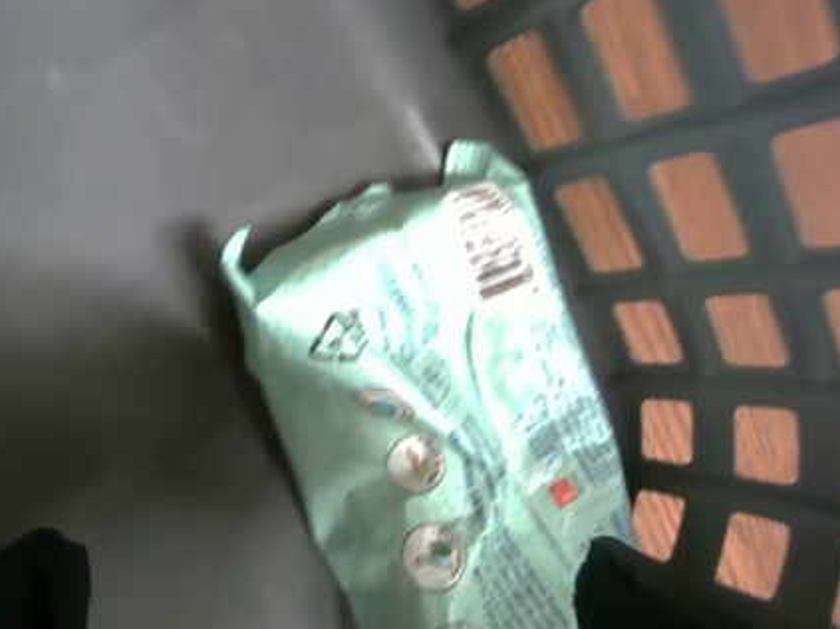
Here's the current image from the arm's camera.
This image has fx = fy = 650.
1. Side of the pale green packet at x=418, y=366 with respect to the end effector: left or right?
right
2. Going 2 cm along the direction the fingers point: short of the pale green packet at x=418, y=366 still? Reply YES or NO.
YES
